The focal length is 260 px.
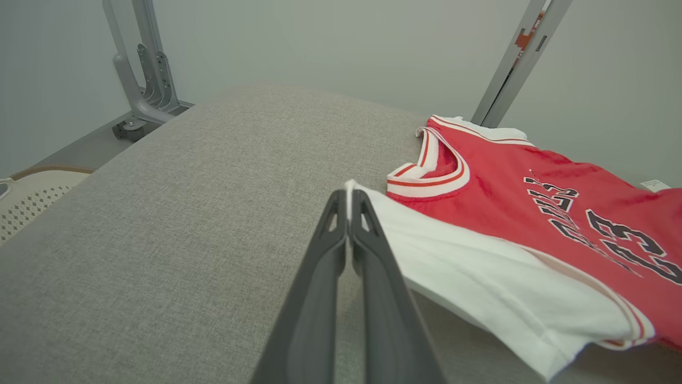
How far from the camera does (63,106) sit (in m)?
0.624

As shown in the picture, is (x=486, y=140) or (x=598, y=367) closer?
(x=598, y=367)

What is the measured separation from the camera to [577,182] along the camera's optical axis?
318 millimetres

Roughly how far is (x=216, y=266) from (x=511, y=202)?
0.273m

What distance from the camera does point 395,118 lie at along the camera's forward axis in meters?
0.407

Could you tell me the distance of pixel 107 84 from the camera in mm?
717

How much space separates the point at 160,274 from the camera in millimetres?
181

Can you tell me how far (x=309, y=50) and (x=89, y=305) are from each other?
70.8 centimetres

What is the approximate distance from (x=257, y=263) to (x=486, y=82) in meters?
0.705

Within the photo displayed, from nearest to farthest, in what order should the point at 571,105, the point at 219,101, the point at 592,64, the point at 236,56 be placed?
the point at 219,101
the point at 592,64
the point at 571,105
the point at 236,56

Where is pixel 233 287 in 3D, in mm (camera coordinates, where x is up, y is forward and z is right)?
(-73, 181, -75)

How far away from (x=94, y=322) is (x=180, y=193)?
112mm

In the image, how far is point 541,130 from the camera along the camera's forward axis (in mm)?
688

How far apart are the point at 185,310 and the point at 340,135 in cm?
24.5

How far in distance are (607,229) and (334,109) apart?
35.8cm

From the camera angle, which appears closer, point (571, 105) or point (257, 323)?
point (257, 323)

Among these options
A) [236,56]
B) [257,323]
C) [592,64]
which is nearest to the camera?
[257,323]

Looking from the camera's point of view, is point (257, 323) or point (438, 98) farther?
point (438, 98)

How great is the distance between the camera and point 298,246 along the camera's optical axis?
0.687ft

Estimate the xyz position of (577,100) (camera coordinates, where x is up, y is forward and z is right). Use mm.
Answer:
(206, 622, 587)

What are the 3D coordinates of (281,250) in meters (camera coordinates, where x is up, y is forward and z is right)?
(-0.053, 0.205, -0.047)

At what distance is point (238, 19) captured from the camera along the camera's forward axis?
700 mm

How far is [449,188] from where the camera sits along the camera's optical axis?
0.855 feet
